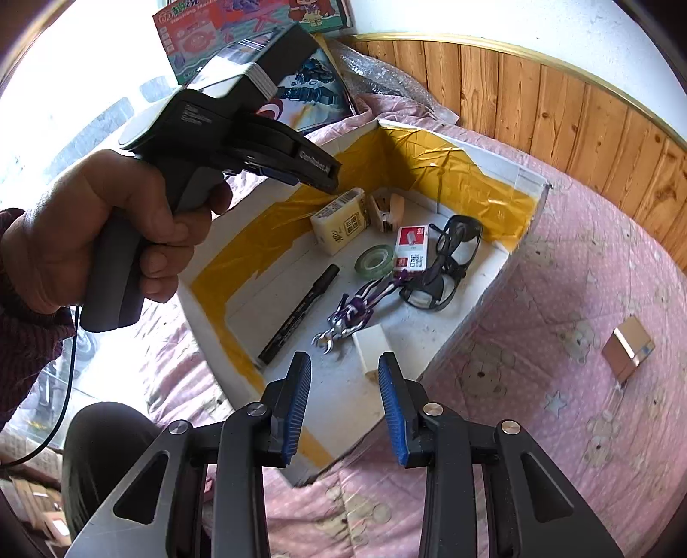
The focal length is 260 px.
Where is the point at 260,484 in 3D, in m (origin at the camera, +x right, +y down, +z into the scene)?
(-0.021, 0.050, 0.052)

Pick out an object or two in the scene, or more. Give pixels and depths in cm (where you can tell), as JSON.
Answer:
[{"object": "yellow carton", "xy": [339, 221], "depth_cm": 29.8}, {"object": "tape roll", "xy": [375, 261], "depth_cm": 29.1}, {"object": "white charger", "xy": [372, 346], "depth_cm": 23.3}, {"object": "black marker", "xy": [299, 313], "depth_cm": 27.5}, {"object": "purple clip toy", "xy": [357, 311], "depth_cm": 25.8}, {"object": "small brown box", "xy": [629, 352]}]

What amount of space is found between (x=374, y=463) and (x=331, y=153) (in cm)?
32.2

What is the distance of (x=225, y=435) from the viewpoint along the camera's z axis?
6.3 centimetres

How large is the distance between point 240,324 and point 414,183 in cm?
28.3

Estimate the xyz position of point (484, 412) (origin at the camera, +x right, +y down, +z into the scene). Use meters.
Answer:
(0.126, 0.109, 0.196)

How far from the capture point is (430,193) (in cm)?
31.8

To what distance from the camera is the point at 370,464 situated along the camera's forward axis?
19.2 cm

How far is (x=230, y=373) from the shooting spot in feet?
0.488

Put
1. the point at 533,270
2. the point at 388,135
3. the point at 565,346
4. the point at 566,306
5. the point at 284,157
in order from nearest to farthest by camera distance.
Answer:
the point at 284,157 → the point at 565,346 → the point at 566,306 → the point at 533,270 → the point at 388,135

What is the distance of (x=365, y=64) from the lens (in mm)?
465

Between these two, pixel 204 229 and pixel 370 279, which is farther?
pixel 370 279

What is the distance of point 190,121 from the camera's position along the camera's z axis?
0.081m

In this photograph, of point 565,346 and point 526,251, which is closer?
point 565,346

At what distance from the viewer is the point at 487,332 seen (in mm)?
237

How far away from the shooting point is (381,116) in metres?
0.514

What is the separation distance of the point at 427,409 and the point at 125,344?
457 millimetres

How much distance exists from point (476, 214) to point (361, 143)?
16.6 centimetres
